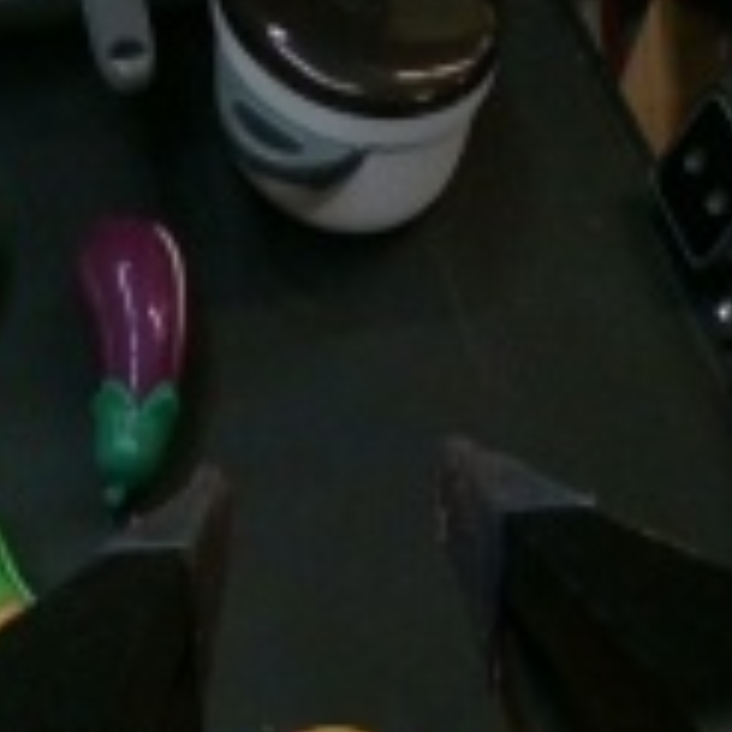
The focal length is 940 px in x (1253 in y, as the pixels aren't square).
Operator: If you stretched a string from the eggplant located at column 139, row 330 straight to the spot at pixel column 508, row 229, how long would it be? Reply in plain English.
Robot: I get 6 in.
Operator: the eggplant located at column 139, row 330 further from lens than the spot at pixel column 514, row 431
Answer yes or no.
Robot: no
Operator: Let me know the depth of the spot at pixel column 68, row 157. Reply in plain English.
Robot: It's 14 in away.
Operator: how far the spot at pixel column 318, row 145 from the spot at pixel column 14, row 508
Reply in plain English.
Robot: That's roughly 5 in.
